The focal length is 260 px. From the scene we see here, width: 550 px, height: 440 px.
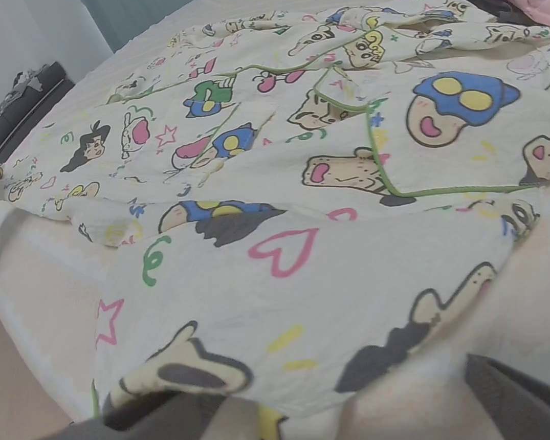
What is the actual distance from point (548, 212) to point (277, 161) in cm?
14.4

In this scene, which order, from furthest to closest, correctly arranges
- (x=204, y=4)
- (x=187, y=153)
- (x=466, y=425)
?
1. (x=204, y=4)
2. (x=187, y=153)
3. (x=466, y=425)

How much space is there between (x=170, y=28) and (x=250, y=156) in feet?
2.76

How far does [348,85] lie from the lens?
18.0 cm

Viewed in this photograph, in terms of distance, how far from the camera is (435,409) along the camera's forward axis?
65 mm

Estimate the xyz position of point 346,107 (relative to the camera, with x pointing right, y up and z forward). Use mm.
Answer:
(41, 70, 153)

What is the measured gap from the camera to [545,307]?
0.06 metres

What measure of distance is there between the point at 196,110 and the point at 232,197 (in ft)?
0.41

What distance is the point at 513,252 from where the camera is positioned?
8.0cm

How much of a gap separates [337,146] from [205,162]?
0.300ft

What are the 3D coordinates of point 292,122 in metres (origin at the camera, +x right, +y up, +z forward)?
(0.010, 0.064, 0.171)

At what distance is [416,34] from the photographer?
0.19 m

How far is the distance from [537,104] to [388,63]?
0.420ft

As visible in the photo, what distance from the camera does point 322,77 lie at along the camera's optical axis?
189 mm

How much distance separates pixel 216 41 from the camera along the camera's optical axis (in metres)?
0.35

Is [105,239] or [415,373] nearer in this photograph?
[415,373]

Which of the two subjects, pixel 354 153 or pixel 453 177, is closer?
pixel 453 177

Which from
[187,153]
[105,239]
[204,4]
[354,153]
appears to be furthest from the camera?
[204,4]

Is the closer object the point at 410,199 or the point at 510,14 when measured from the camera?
the point at 410,199

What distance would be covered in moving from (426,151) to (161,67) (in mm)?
447

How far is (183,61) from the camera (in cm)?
36.7

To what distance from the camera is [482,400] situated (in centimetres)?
5.8

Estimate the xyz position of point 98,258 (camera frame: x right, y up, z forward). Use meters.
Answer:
(-0.117, -0.023, 0.164)
